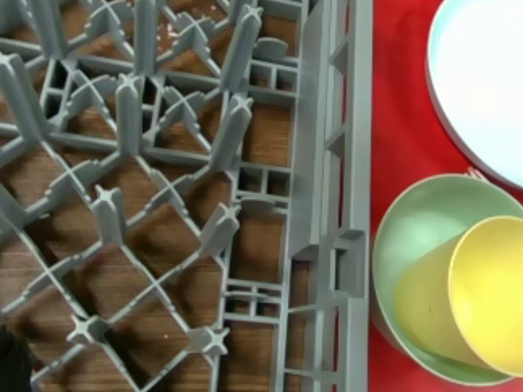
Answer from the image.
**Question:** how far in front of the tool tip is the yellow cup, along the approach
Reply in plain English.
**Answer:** 176 mm forward.

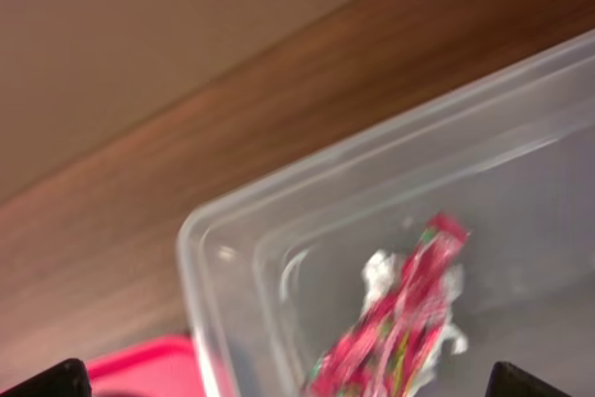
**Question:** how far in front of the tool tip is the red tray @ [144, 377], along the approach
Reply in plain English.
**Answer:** 167 mm forward.

